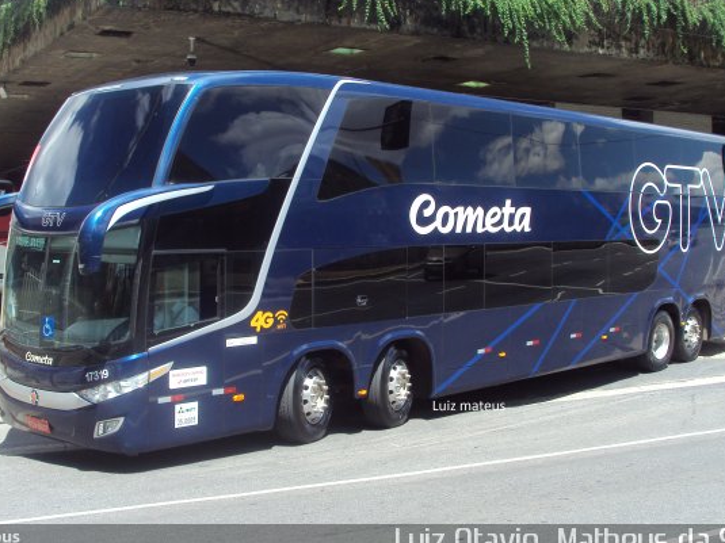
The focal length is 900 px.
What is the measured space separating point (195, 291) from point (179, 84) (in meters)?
2.03

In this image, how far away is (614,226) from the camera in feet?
46.9

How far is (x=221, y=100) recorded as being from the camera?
9000mm

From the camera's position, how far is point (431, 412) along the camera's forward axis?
12443 mm

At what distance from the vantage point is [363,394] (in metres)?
10.5

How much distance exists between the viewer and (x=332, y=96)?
9.98 m

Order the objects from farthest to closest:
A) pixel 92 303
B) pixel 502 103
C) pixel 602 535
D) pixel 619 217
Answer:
pixel 619 217
pixel 502 103
pixel 92 303
pixel 602 535

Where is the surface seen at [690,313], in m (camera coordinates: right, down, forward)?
(6.09, 0.78, 16.72)

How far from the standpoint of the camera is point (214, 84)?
8.93 meters

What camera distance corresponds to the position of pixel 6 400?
29.8ft

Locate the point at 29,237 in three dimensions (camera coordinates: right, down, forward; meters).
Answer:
(-3.35, -0.34, 9.00)

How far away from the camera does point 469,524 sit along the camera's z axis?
672 centimetres

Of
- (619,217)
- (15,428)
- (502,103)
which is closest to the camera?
(15,428)

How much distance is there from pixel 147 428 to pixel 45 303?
62.0 inches

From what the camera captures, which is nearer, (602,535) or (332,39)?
(602,535)

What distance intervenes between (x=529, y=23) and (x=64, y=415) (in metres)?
10.2

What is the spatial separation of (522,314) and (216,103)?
18.5 ft

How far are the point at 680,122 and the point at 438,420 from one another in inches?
627

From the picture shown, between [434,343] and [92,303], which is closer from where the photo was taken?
[92,303]

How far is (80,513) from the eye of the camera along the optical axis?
7.10 meters

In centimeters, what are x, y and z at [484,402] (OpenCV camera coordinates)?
(183, 197, 1347)

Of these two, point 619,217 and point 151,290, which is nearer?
point 151,290

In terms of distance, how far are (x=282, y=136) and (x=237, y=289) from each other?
1.71 m
